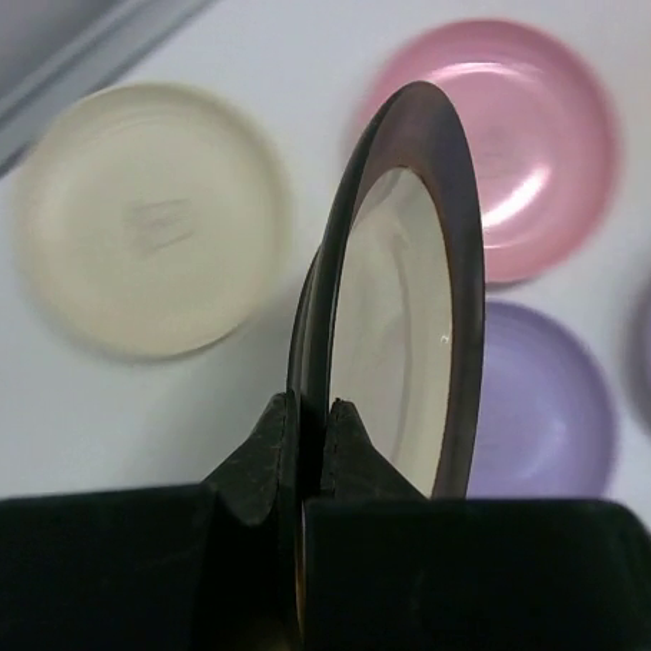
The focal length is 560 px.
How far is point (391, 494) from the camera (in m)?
0.083
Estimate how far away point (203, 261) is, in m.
0.421
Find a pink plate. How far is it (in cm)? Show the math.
Position in the image: (534, 110)
Endpoints: (422, 36), (589, 235)
Size in the image = sqrt((589 - 422)^2 + (235 - 36)^2) = 260 px
True size ≈ 19.9 cm
Depth = focal length * true size / size in the image = 560 * 19.9 / 260 = 42.9 cm
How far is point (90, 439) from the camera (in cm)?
41.3
